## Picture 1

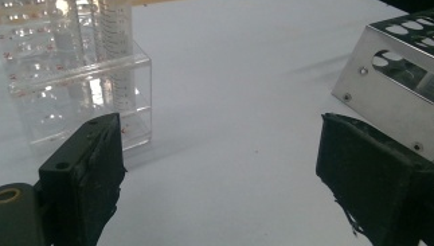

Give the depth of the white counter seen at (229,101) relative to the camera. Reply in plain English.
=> Close to 27.2cm.
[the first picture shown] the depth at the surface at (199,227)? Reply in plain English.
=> Around 17.8cm.
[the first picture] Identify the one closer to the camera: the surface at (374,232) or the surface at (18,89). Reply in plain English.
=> Closer: the surface at (374,232)
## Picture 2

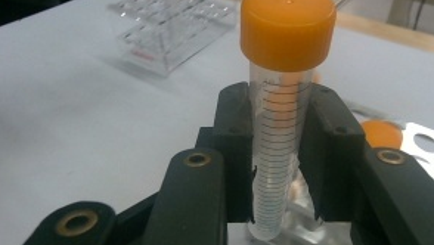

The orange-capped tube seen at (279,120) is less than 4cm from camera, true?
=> no
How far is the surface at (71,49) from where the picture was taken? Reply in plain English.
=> Approximately 45.4cm.
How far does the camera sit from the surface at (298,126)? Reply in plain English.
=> Roughly 8.2cm from the viewpoint.
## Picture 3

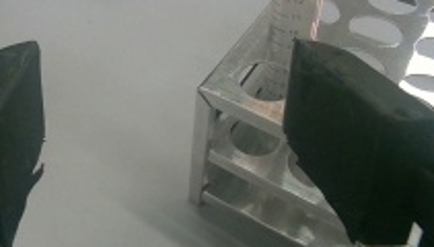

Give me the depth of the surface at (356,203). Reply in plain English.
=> It's about 8.7cm away.
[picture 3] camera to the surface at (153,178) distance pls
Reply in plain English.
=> Looks like 21.3cm.
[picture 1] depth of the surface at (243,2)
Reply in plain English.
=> 45.7cm.
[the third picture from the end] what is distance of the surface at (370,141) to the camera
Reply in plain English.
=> About 8.1cm.
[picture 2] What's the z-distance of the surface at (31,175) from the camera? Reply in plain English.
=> Maybe 29.7cm.
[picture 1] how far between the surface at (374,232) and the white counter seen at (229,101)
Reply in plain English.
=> Best guess: 20.2cm.
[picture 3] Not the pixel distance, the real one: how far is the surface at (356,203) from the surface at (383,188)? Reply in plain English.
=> I'd say 0.6cm.
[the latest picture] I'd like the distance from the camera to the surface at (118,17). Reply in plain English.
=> Close to 28.5cm.
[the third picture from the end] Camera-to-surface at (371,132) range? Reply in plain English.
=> It's 8.4cm away.
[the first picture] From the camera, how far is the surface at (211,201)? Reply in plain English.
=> Roughly 19.3cm.
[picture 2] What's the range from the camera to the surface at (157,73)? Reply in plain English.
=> I'd estimate 40.0cm.
